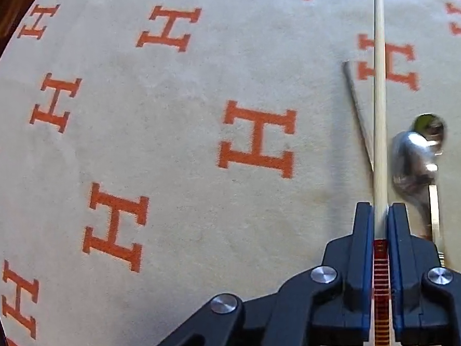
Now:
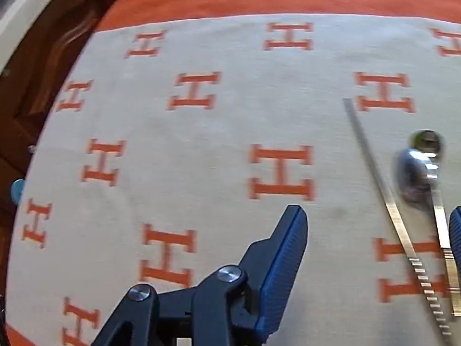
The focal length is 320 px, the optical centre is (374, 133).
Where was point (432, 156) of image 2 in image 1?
[433, 144]
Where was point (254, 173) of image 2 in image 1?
[226, 135]
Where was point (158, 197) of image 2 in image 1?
[110, 151]
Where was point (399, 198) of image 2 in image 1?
[391, 187]
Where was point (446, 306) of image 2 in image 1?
hidden
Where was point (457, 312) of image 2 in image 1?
hidden
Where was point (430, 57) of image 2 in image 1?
[441, 33]
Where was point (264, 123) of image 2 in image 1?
[245, 76]
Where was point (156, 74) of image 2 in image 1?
[130, 3]
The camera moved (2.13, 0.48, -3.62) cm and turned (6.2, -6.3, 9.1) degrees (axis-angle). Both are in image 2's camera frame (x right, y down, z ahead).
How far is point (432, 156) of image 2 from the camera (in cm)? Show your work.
Match in image 1: (433, 144)
Lens distortion: small
With the camera's turn undone = (433, 144) rotated by (-6.2, 6.3, -9.1) degrees = (475, 167)
Parallax in x = 475 - 432 = 43 px
Pixels from centre = 475 - 374 = 101 px
Depth = (focal length × move right - pixels from centre × move ahead) / parallax = (320 × 2.13 - 101 × (-3.62)) / 43 = (681.6 - (-365.62)) / 43 = 1047.22 / 43 = 24.4 cm
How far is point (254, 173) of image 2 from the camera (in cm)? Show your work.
Match in image 1: (226, 135)
Lens distortion: too large to triangulate
Depth ≈ 22.6 cm
